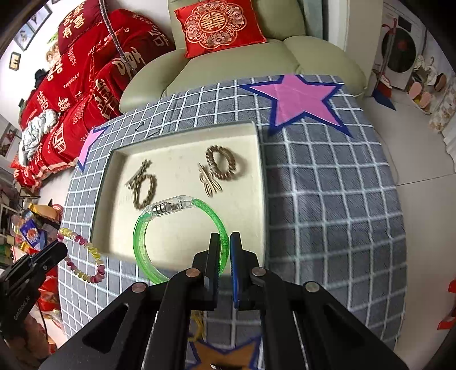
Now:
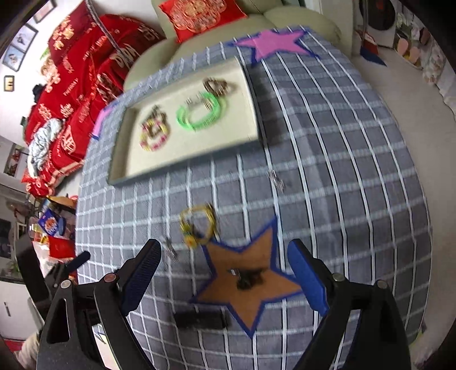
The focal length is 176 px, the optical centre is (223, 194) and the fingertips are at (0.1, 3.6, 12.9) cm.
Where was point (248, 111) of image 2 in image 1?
[256, 211]
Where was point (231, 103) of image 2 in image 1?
[237, 193]
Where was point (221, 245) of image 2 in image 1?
[207, 345]
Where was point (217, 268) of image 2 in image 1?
[202, 359]
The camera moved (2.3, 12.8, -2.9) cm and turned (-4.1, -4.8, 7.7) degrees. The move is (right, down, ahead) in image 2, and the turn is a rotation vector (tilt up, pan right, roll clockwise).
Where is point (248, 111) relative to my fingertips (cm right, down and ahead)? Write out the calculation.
Match in image 1: (256, 211)
Lens distortion: too large to triangulate
Estimated depth: about 24.9 cm
Right of the camera: about 3.9 cm
Down from the camera: about -12.8 cm
From the fingertips = (right, down, depth) - fingertips = (3.9, -12.8, 24.9) - (0.1, 3.6, 12.9) = (3.8, -16.4, 12.0) cm
Would closing now pinch that exact spot? no
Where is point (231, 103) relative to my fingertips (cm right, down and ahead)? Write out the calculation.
Match in image 1: (237, 193)
Lens distortion: too large to triangulate
Estimated depth: about 26.5 cm
Right of the camera: about 1.4 cm
Down from the camera: about -15.2 cm
From the fingertips = (right, down, depth) - fingertips = (1.4, -15.2, 26.5) - (0.1, 3.6, 12.9) = (1.3, -18.8, 13.6) cm
Would closing now pinch that exact spot? no
